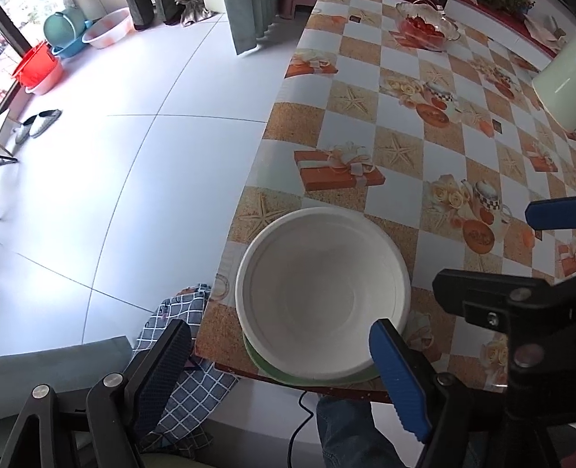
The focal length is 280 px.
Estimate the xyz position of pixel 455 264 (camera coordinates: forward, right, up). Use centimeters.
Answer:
(28.2, 19.5, -3.2)

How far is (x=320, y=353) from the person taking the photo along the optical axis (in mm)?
209

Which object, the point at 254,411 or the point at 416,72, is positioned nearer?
the point at 416,72

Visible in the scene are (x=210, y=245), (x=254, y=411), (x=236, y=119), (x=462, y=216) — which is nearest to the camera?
(x=462, y=216)

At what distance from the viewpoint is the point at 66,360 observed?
1.456 feet

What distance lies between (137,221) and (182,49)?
0.981 meters

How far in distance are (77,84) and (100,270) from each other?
4.092 ft

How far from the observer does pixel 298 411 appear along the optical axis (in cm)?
73.3

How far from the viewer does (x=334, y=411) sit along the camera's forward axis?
557 millimetres

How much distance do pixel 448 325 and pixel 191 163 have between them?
962 mm

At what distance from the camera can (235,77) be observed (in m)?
1.092

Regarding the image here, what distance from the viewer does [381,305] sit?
21.8 centimetres

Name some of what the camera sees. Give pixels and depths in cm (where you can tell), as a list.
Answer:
- checked cloth (178, 376)
- black cable (299, 429)
- green plate (261, 367): 21.2 cm
- patterned table (376, 91): 34.6 cm
- white bowl (323, 295): 23.8 cm
- pale green jug (571, 82)

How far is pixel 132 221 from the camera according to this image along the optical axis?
912 millimetres

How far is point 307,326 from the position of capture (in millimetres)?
229

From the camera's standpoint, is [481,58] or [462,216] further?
[481,58]

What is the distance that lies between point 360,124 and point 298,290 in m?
0.224

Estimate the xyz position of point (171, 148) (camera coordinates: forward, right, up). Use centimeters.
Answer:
(99.2, -45.2, 34.2)
